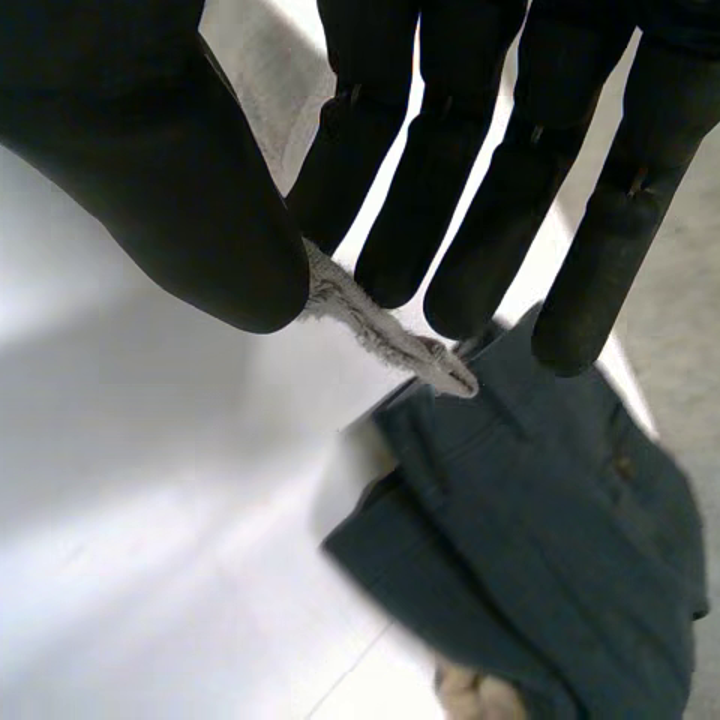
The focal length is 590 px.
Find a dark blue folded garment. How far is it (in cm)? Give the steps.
Position in the image: (537, 557)
Edge pixels: (395, 395), (689, 689)
Size in the image = sqrt((689 - 395)^2 + (689 - 395)^2) = 416 px
Physical size ≈ 22.0 cm
Depth = focal length * physical size / size in the image = 590 * 22.0 / 416 = 31.2 cm
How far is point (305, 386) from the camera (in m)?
0.34
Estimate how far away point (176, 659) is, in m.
0.27
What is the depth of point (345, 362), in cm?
36.8
